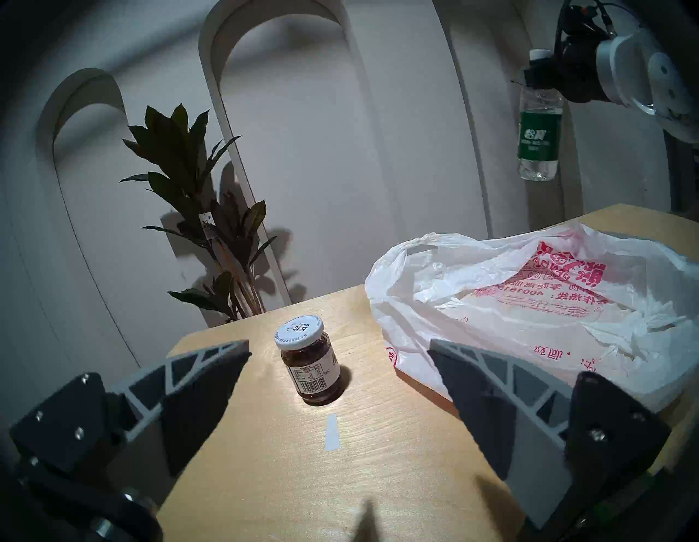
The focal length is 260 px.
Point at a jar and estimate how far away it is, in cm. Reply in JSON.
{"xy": [302, 339], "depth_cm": 26.8}
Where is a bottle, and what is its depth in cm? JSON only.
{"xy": [539, 104], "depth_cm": 28.9}
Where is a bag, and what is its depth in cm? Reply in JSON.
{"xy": [569, 298], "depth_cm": 32.4}
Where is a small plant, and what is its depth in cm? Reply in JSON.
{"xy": [171, 145], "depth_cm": 101.7}
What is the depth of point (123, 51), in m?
1.08
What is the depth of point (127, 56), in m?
1.09
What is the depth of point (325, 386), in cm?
28.7
